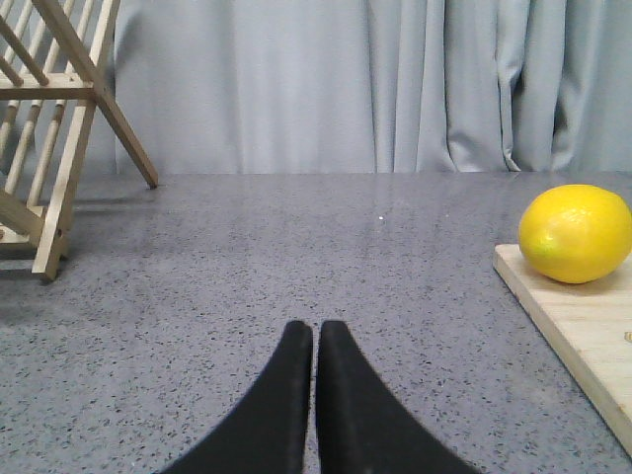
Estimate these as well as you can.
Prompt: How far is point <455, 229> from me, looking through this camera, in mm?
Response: I'd say 484 millimetres.

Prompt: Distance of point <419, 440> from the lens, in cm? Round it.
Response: Estimated at 7 centimetres.

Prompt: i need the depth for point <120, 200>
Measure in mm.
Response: I'd say 584 millimetres.

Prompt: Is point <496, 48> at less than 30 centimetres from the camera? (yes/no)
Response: no

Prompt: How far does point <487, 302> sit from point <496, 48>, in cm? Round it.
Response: I get 42 centimetres.

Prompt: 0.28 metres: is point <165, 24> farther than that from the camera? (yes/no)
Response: yes

